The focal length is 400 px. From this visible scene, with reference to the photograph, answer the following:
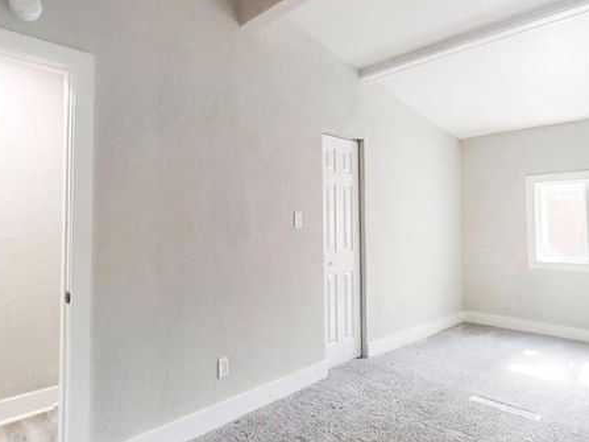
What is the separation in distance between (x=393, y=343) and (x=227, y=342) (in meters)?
2.07

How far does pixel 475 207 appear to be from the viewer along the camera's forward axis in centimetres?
506

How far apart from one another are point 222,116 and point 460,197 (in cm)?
368

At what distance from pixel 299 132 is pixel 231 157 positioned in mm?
727

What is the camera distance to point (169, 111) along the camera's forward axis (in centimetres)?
236

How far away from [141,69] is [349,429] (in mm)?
2453

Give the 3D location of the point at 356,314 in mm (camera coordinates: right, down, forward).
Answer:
(584, 877, 3826)

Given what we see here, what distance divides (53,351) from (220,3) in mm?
2731

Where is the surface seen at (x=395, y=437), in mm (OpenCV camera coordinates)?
(598, 1269, 2411)

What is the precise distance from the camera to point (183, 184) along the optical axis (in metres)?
2.43

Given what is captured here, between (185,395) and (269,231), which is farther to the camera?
(269,231)

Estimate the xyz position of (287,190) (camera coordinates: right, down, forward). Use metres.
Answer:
(-0.05, -0.23, 3.06)

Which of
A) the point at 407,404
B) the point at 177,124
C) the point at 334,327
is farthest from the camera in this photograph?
the point at 334,327

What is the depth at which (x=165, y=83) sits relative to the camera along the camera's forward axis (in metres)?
2.35

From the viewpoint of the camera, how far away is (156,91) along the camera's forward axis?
2.30 m

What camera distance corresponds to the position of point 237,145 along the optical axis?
272 centimetres

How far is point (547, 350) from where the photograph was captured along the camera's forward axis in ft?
12.9

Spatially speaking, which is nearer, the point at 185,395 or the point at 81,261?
the point at 81,261

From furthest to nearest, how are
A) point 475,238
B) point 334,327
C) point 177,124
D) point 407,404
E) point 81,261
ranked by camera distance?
point 475,238 → point 334,327 → point 407,404 → point 177,124 → point 81,261

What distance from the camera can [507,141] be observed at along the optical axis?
474 centimetres

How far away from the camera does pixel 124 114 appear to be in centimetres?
217

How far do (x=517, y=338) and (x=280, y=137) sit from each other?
340cm
